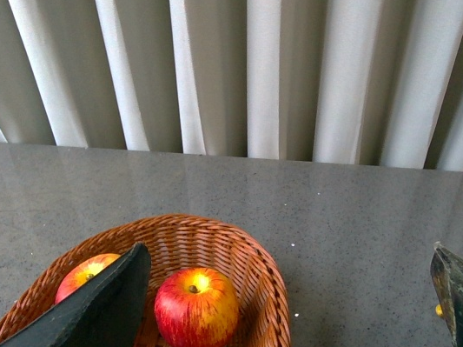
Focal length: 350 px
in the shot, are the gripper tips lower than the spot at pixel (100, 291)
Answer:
No.
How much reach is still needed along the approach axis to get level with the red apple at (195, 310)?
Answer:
It's 11.5 cm.
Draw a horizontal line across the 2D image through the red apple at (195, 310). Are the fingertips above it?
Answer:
Yes.
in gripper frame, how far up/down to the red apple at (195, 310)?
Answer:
You'd move 16.1 cm down.
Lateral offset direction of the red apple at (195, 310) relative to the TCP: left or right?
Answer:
It's left for the red apple at (195, 310).
